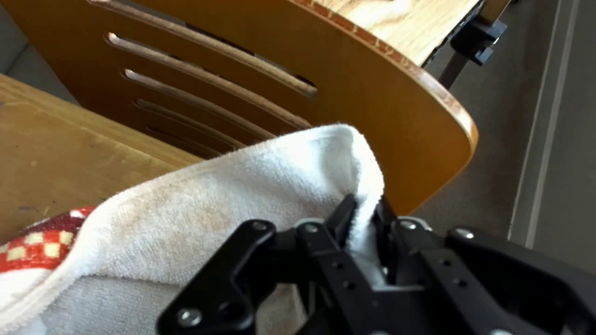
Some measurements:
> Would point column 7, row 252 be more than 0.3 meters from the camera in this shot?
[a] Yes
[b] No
b
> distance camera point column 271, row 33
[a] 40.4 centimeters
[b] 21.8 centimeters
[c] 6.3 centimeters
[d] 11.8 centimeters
b
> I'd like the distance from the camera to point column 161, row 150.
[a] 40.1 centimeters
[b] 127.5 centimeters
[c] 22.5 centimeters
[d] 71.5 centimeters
c
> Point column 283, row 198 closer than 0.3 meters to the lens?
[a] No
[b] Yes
b
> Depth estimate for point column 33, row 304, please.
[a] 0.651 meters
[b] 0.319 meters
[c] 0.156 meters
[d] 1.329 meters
c
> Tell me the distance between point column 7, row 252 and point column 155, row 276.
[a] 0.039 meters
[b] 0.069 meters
b
